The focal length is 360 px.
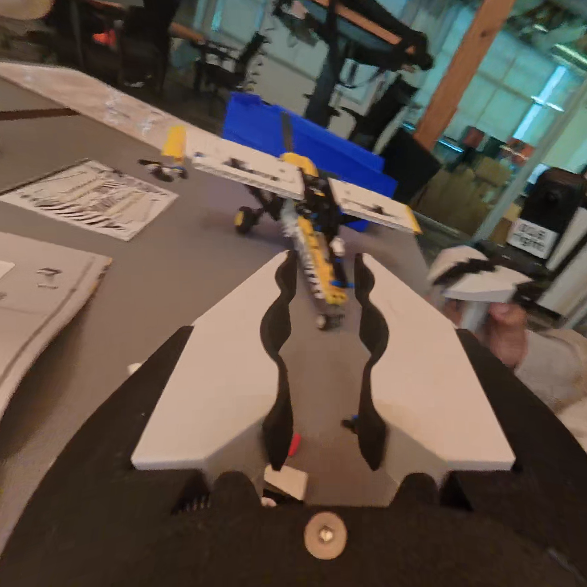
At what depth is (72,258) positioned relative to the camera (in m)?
0.286

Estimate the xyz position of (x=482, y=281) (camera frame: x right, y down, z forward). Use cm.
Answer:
(14.4, -1.0, 25.7)

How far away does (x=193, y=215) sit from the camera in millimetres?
423

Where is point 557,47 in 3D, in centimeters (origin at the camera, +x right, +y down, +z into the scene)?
(345.6, -321.9, 431.2)

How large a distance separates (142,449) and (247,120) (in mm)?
550

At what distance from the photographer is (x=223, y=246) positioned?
0.391m

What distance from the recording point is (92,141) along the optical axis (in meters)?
0.484

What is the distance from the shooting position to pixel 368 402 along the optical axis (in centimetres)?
7.6

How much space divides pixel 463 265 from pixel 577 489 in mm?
242

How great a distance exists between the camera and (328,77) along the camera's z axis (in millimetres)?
1636

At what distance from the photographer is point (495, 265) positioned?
30.2 centimetres

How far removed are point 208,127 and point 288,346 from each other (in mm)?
3681

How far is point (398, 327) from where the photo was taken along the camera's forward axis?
0.093 meters

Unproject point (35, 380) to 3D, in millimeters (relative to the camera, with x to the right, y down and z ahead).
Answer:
(-131, 45, 201)

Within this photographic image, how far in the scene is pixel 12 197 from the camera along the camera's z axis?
325mm

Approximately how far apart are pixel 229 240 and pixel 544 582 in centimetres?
39.0

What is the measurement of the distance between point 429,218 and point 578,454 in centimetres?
494.6

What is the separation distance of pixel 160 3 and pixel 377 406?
2.686 metres
